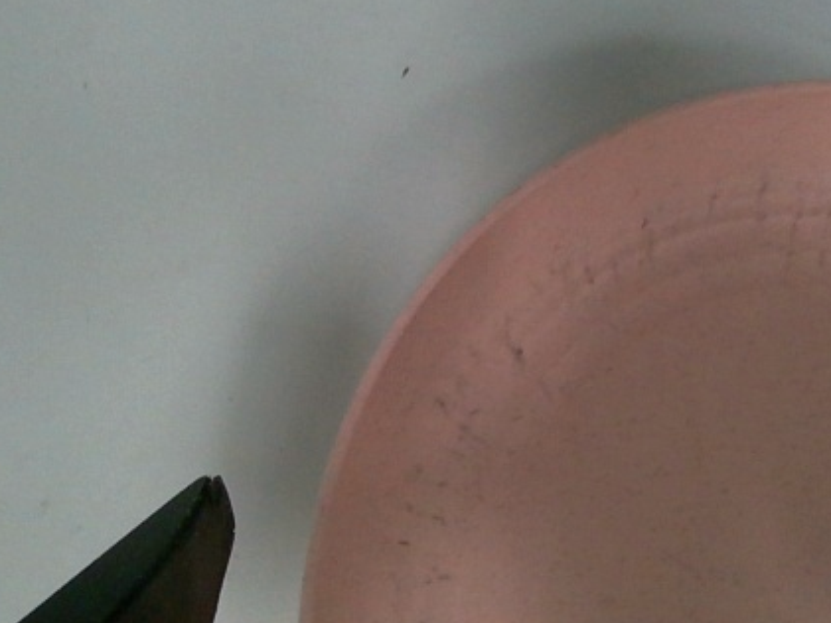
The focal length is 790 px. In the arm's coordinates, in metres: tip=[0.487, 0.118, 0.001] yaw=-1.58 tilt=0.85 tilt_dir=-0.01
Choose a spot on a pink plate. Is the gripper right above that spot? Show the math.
Pink plate: pixel (632, 420)
Where the gripper would land: (494, 524)
Gap right in the picture: about 0.031 m
Gap up in the picture: about 0.024 m
Picture right, in the arm's axes = (cos(yaw), sin(yaw)) = (cos(-1.58), sin(-1.58)) = (-0.009, -1.000)
Picture up, in the arm's axes = (-sin(yaw), cos(yaw)) = (1.000, -0.009)
Move = gap right * picture right + gap up * picture up = 0.031 * (-0.009, -1.000) + 0.024 * (1.000, -0.009) = (0.024, -0.031) m
New position = tip + move = (0.487, 0.118) + (0.024, -0.031) = (0.511, 0.087) m
Length of the move = sqrt(0.024^2 + (-0.031)^2) = 0.039 m
Lined up (within 0.02 m)? 0.039 >= 0.02, so no
